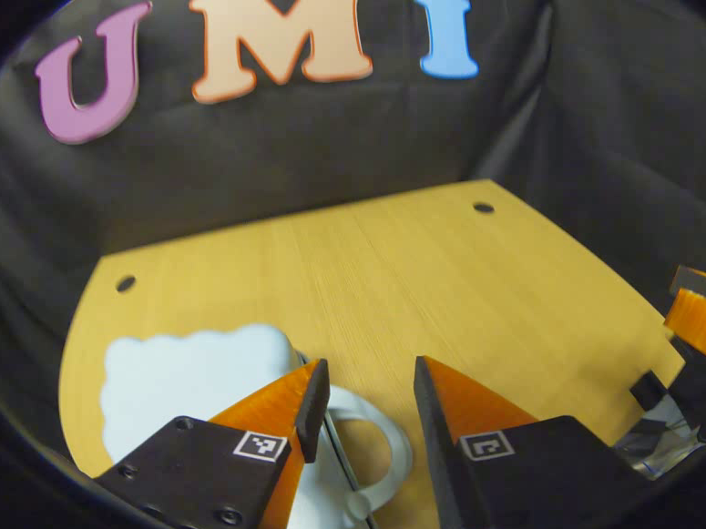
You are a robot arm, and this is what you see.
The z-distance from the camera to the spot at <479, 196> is 676 mm.
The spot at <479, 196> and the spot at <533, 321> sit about 429 mm from each other.
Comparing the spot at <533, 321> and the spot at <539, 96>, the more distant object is the spot at <539, 96>.
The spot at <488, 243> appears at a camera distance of 526 mm.
